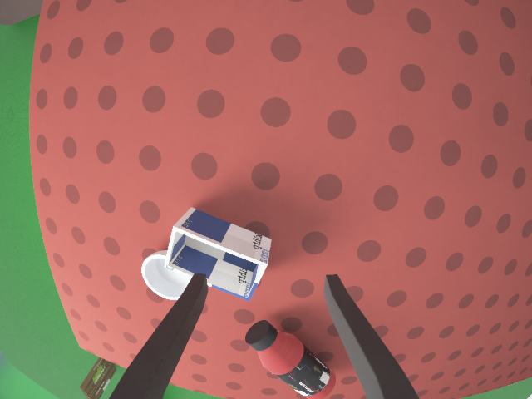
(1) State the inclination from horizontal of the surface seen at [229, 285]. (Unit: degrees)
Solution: 90
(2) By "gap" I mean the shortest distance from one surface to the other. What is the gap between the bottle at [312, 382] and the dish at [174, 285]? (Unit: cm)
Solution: 7.0
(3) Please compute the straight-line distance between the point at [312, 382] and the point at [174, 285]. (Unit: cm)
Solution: 17.7
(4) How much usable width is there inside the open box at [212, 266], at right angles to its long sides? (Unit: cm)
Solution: 3.4
